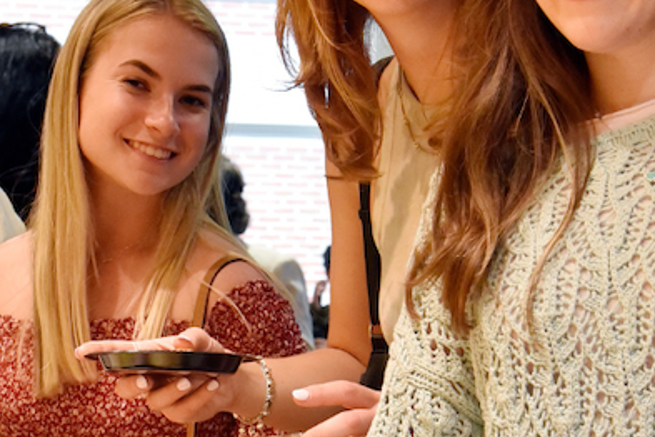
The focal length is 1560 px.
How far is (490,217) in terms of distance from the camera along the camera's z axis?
1454 mm

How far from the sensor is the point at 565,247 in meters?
1.39

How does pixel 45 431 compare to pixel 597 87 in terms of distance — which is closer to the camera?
pixel 597 87

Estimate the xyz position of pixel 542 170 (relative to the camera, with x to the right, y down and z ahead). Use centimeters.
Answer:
(20, -4, 146)

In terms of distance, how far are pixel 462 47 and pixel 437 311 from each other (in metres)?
0.34

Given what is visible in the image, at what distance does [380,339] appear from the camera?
6.30 ft

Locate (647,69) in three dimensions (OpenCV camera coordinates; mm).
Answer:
(294, -137, 1444)

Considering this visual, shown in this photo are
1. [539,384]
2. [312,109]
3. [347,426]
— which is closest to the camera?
[539,384]

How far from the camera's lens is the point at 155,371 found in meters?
1.74

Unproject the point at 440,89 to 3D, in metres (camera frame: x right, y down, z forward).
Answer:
(0.14, -0.16, 1.89)

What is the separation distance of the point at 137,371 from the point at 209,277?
403 mm

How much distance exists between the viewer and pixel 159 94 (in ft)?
7.10

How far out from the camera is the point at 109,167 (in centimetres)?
217

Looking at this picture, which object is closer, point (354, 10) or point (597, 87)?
point (597, 87)

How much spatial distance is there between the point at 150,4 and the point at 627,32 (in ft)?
3.20

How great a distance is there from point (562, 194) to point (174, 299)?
80 cm

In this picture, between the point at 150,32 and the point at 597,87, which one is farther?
the point at 150,32

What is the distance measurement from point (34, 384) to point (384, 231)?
1.71 ft

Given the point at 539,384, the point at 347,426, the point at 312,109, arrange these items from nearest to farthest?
1. the point at 539,384
2. the point at 347,426
3. the point at 312,109

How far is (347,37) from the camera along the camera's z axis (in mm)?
2026

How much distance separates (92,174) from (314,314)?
8.99ft

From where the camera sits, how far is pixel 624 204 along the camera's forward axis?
4.52ft

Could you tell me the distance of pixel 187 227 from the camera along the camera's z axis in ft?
7.20
